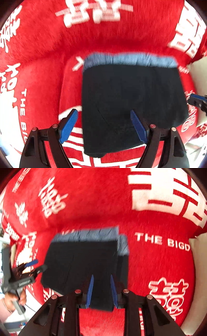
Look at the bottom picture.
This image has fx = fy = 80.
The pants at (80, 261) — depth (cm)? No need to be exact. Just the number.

19

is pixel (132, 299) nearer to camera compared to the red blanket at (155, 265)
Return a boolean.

True

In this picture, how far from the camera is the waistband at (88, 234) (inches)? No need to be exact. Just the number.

8

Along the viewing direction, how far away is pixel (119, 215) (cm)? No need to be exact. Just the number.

23

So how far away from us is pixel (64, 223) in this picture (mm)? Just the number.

316

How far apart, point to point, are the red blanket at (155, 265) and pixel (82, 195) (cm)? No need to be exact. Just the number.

28

